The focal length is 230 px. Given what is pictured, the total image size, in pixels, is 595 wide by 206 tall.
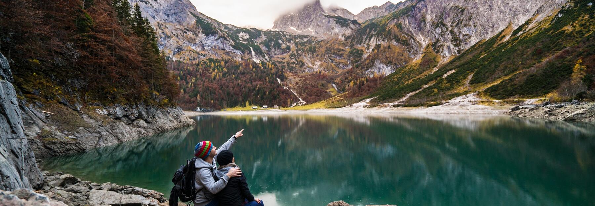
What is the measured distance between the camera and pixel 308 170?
15867 mm

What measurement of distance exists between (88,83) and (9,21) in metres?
9.26

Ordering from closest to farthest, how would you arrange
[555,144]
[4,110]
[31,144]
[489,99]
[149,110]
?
[4,110] < [31,144] < [555,144] < [149,110] < [489,99]

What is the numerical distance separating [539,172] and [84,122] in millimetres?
33701

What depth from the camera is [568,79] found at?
5606 cm

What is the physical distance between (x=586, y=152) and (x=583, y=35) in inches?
3864

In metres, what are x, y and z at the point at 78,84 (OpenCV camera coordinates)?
(-22.65, -1.93, 23.61)

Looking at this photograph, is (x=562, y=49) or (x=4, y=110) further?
(x=562, y=49)

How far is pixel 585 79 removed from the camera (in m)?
45.9

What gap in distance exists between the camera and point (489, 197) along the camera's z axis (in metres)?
9.84

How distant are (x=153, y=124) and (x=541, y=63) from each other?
110795mm

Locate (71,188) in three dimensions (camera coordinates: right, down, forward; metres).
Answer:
(-9.28, 3.50, 9.41)

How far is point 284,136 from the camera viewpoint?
32.5 m

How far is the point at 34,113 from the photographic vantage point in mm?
16703

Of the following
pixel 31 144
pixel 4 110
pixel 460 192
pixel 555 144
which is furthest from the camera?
pixel 555 144

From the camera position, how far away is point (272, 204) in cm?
1043

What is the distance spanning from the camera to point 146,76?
1496 inches

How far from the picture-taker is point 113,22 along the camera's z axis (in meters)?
28.8

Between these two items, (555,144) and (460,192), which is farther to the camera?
(555,144)

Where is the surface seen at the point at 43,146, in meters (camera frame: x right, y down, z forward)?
(-18.19, 3.12, 16.39)

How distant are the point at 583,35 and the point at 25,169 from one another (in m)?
126

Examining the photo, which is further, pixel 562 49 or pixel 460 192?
pixel 562 49

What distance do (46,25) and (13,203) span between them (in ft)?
89.0
